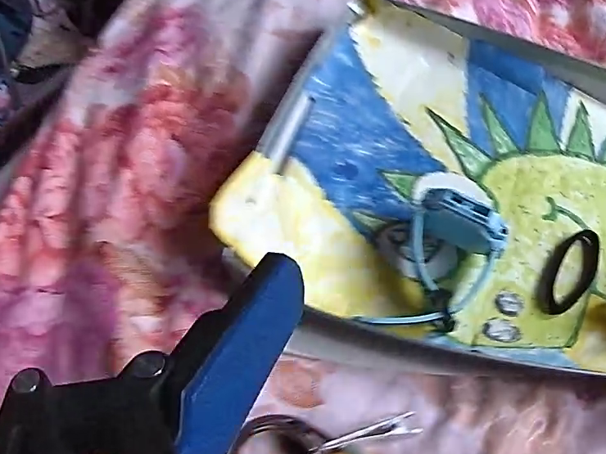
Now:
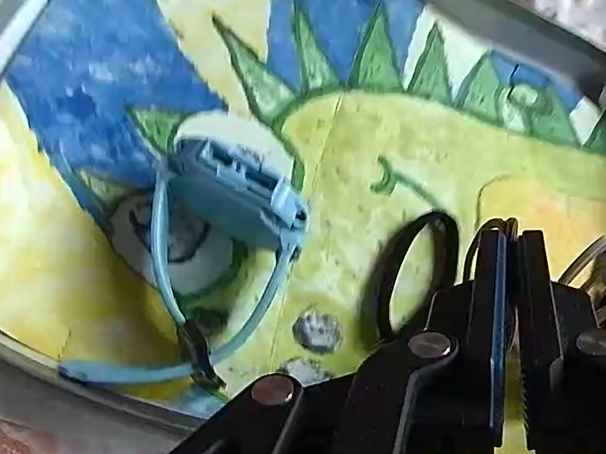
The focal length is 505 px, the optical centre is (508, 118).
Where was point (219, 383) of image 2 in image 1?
[450, 330]
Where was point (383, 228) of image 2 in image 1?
[550, 242]
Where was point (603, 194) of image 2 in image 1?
out of view
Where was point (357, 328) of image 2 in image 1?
[534, 302]
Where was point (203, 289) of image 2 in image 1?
[439, 278]
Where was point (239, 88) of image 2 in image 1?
[452, 156]
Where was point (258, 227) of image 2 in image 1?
[479, 239]
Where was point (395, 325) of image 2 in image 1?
[558, 301]
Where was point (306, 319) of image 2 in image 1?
[502, 295]
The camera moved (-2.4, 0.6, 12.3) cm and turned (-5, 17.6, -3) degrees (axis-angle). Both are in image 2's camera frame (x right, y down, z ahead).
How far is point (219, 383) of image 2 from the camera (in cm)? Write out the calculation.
Same point in image 1: (450, 330)
Lens distortion: too large to triangulate
Depth by eye ≈ 11.9 cm
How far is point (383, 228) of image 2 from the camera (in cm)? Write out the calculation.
Same point in image 1: (550, 242)
Lens distortion: small
Without the rotation = (550, 242) rotated by (5, -17.6, 3) degrees = (388, 196)
Shift in y = 196 - 228 = -32 px
Pixels from centre = 196 - 118 = 78 px
Depth = (focal length × move down - pixels from centre × move ahead) / shift = (505 × 0.6 - 78 × 12.3) / (-32) = (303 - 959.4) / (-32) = -656.4 / (-32) = 20.5 cm
